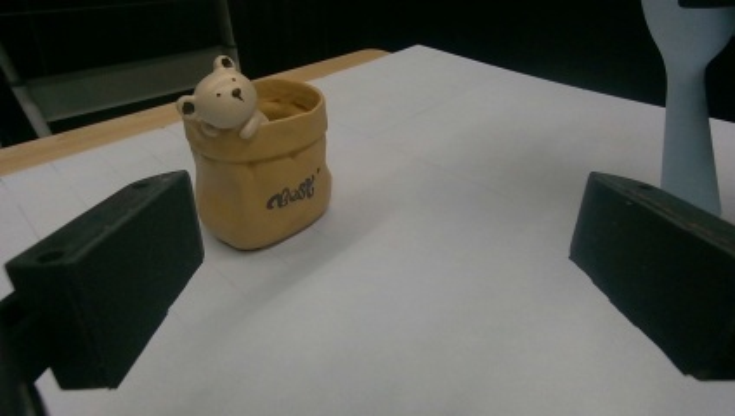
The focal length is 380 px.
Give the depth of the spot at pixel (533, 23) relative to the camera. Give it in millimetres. Approximately 1052mm.
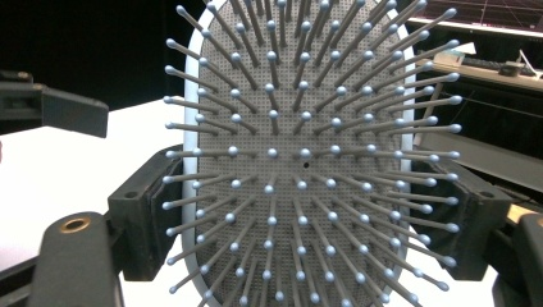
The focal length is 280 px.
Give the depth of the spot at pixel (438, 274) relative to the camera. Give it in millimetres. Approximately 256mm.
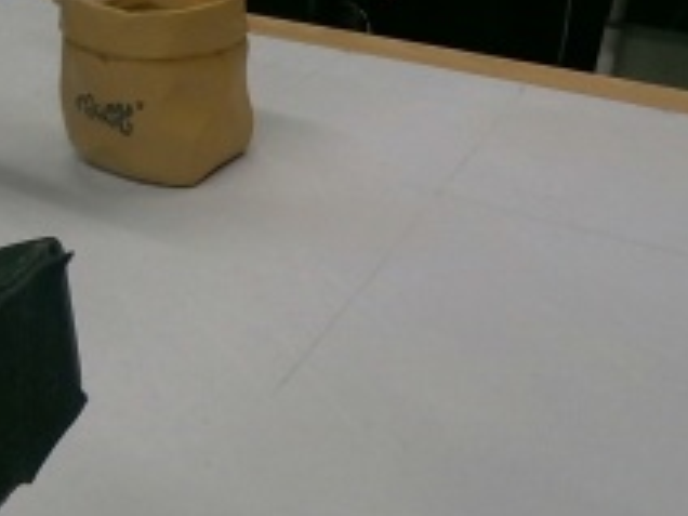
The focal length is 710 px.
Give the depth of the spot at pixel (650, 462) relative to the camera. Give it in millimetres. Approximately 189mm.
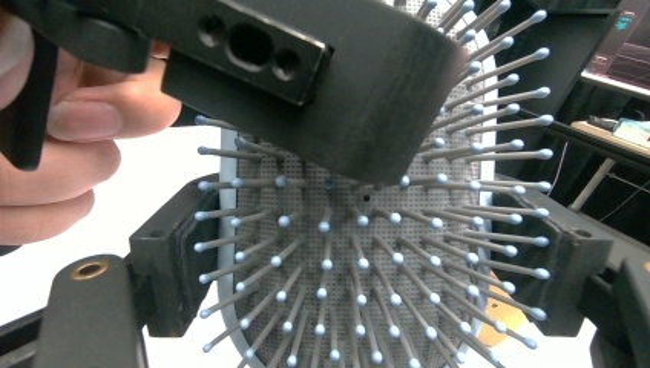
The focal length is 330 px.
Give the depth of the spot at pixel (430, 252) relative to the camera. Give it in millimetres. Approximately 84mm.
